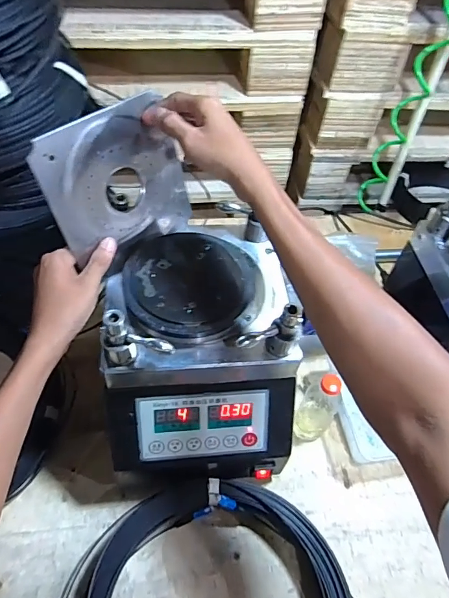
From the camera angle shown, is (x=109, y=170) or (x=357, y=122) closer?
(x=109, y=170)

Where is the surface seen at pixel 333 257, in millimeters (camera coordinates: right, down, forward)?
(92, -35, 360)

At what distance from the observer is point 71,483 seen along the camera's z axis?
0.595m

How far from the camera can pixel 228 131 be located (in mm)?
409

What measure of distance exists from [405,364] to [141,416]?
300 millimetres

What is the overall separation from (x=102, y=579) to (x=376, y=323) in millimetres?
429

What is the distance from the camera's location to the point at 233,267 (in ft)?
1.645

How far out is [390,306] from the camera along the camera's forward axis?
33.3 centimetres

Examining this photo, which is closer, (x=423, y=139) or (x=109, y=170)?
(x=109, y=170)

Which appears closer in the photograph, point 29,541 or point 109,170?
point 109,170

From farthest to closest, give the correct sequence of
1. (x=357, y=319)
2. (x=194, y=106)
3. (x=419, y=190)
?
(x=419, y=190), (x=194, y=106), (x=357, y=319)

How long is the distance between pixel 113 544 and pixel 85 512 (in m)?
0.079

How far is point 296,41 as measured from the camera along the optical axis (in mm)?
795

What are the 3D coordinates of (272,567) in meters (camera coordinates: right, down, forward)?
(0.062, 0.349, 0.558)

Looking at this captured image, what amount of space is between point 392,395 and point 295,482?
36.1 centimetres

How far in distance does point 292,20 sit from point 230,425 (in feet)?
2.327

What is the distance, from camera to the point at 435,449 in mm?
284

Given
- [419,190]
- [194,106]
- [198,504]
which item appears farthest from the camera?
[419,190]

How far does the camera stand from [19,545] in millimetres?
543

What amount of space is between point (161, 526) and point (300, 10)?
2.824ft

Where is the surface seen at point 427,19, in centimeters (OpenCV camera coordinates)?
(38.5, -52.9, 81.3)

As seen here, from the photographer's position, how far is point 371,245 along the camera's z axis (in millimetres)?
717

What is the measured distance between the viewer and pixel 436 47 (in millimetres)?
764
